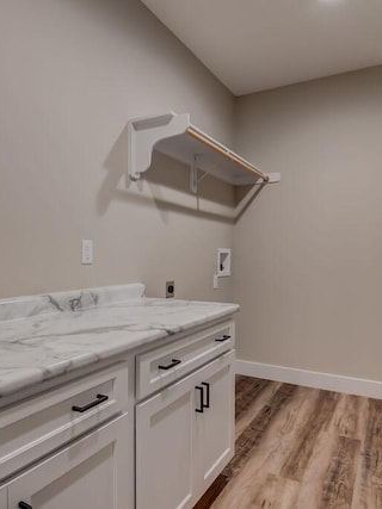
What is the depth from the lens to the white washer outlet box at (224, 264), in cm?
322.8
